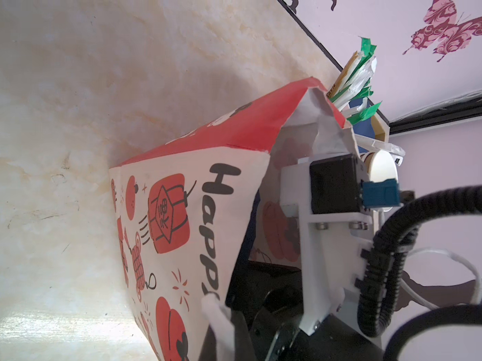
In the tool frame, the up-or-down offset from the tool line to the paper bag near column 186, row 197 is 0.035 metres up.
Looking down the gripper's axis, the fingertips are behind the paper bag by 0.045 metres.
Centering the tool tip on the paper bag calls for a sideways translation of 0.019 metres left.
